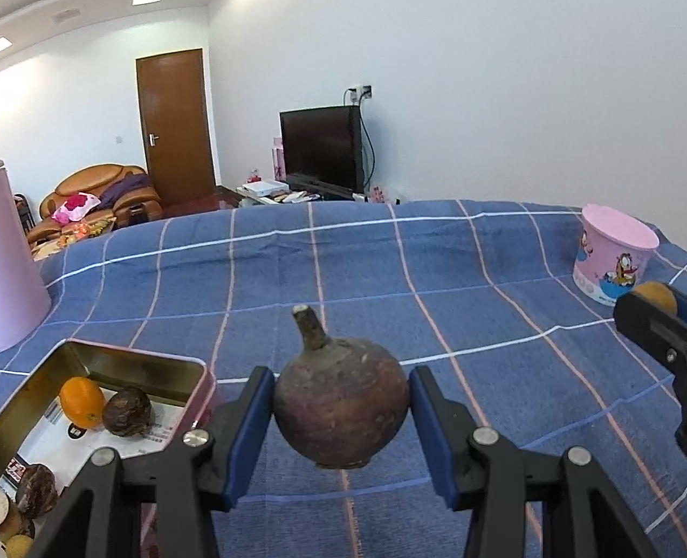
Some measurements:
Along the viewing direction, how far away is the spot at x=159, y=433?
In camera coordinates, the spot at x=159, y=433 has a depth of 170 mm.
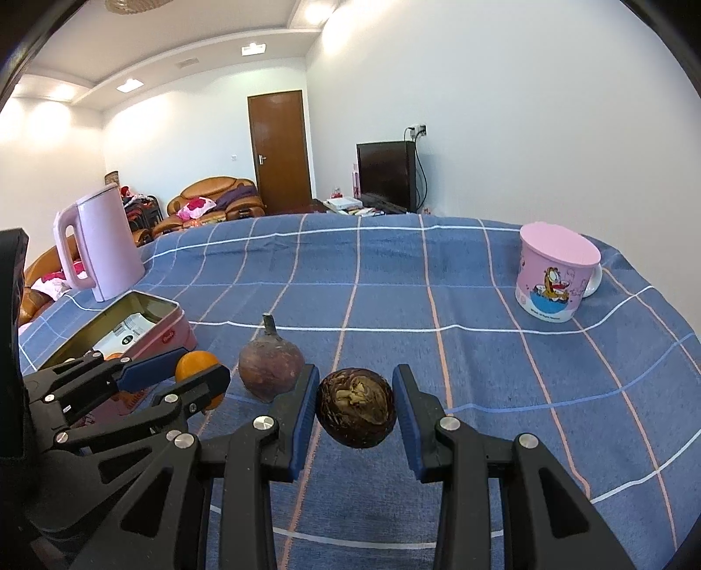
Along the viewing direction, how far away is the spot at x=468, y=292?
In camera coordinates, the spot at x=468, y=292 has a depth of 299 mm.
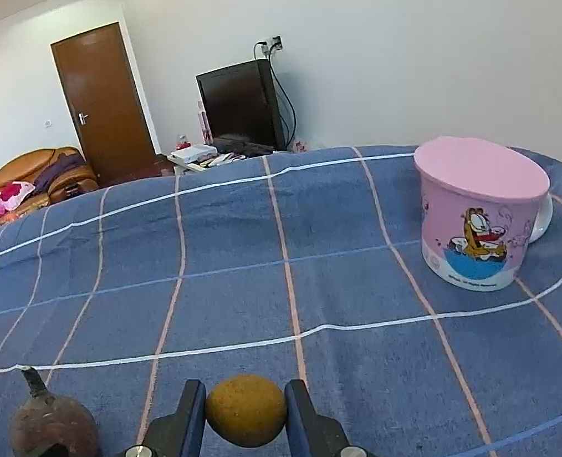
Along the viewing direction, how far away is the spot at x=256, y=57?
In camera coordinates, the spot at x=256, y=57 has a depth of 1573 mm.
